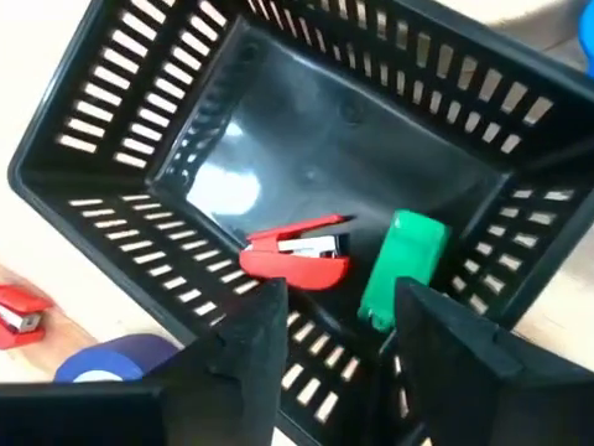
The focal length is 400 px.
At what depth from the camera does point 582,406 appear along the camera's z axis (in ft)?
0.140

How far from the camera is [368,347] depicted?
0.481 feet

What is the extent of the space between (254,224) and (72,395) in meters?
0.130

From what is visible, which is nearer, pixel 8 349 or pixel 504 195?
pixel 504 195

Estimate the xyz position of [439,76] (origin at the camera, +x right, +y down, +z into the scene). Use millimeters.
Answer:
(41, -42, 113)

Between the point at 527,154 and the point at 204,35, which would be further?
the point at 204,35

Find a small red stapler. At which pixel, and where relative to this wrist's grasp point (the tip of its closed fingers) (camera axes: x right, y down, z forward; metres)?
[297,254], offset (-0.013, -0.008, 0.032)

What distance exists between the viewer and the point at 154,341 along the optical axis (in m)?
0.180

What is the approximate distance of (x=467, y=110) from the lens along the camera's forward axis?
0.388ft

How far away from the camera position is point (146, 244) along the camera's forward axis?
5.74 inches

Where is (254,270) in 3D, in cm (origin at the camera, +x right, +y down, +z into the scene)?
(-1.5, 1.7, 14.6)

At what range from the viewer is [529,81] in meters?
0.091

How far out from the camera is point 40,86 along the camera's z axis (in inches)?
8.31

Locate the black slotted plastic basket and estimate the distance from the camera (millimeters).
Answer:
[128, 138], 159 millimeters

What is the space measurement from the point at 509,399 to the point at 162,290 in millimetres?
103

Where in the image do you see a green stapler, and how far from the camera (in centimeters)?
(402,266), 12.9 centimeters

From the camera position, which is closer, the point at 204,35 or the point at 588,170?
the point at 588,170

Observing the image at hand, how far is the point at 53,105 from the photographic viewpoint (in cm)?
13.2

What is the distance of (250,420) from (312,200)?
101mm

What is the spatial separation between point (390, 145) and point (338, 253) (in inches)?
1.71

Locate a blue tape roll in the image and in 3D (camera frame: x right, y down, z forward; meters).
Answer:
[109,361], at (-0.075, 0.055, 0.162)
